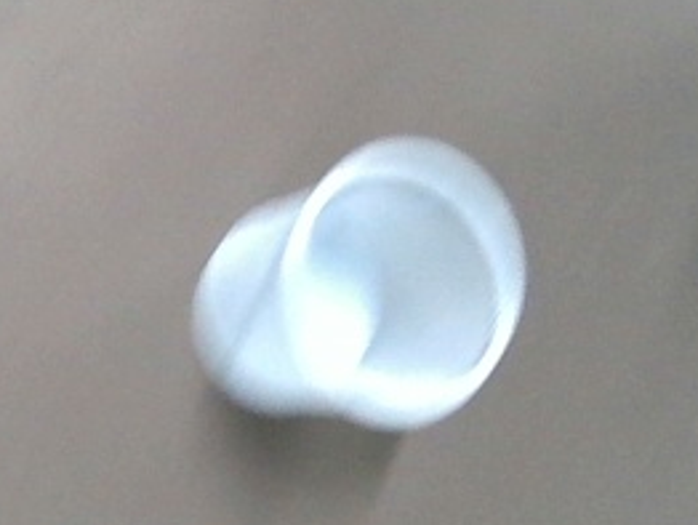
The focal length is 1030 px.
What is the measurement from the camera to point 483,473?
1.580 ft

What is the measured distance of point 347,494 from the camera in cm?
44.7

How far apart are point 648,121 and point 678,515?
198 mm

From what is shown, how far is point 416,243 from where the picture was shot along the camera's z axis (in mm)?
416

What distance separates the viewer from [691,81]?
1.881 ft

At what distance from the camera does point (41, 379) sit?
39.0 cm

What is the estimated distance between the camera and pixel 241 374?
1.346ft

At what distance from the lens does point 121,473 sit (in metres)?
0.40

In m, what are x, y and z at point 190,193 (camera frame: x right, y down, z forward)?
(-0.067, -0.029, 0.429)

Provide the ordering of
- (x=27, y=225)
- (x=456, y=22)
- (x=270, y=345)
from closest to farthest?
(x=270, y=345) < (x=27, y=225) < (x=456, y=22)

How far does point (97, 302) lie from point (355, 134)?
14.3 cm

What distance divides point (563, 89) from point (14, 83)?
273mm

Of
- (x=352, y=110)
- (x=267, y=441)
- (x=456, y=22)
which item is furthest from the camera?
(x=456, y=22)

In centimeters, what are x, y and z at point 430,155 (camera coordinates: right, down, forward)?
(3.6, -4.9, 48.9)

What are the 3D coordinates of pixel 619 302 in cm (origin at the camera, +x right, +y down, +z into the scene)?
(13.0, 2.0, 53.1)

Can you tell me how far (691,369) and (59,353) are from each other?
32.2 cm

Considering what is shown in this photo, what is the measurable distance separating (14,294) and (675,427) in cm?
33.3

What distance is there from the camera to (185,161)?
16.94 inches

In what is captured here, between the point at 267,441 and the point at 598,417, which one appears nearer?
the point at 267,441

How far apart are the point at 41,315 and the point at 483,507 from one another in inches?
8.62

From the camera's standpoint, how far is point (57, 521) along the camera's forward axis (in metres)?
0.39

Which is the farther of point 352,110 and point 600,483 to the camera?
point 600,483

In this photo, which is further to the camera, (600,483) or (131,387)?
(600,483)
